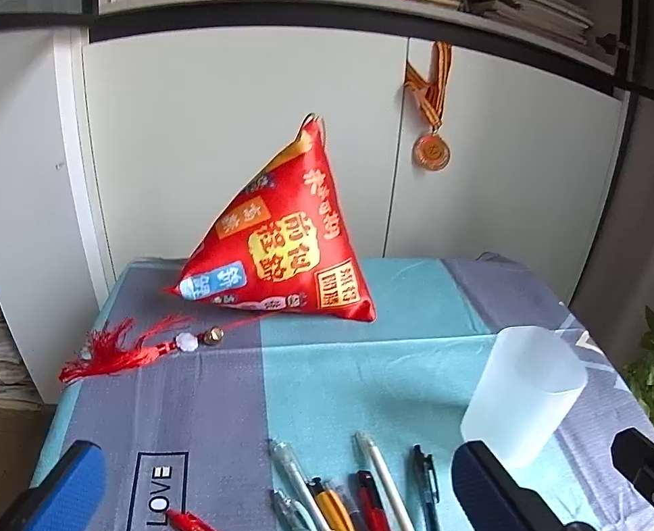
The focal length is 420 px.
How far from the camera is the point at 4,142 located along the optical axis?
49.4 centimetres

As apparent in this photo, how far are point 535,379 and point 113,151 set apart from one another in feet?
2.171

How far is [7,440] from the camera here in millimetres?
736

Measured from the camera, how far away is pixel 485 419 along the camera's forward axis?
0.272 m

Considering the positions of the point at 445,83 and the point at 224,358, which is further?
the point at 445,83

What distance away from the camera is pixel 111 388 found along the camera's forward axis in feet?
1.015

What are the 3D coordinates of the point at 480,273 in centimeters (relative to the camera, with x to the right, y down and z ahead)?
(21.3, 0.6, 54.9)

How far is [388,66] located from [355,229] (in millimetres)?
298

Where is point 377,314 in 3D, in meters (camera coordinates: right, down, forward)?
(0.054, 0.052, 0.443)

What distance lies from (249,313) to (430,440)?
221mm

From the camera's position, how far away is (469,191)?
0.749m

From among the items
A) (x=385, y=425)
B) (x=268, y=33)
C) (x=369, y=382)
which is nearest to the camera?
(x=385, y=425)

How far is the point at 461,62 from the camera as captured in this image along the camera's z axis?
0.625m

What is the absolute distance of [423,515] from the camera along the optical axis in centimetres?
24.1

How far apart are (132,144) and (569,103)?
0.807 meters

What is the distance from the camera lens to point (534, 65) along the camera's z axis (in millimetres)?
650

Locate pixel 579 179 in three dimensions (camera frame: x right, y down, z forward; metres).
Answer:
(0.546, -0.204, 0.767)

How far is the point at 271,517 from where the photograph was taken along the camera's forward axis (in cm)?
23.2

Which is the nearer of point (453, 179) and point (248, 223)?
point (248, 223)

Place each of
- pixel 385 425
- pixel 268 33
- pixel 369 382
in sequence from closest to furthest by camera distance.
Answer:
pixel 385 425
pixel 369 382
pixel 268 33

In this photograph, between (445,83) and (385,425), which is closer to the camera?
(385,425)

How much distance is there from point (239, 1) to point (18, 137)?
402mm

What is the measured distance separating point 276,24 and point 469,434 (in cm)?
60.6
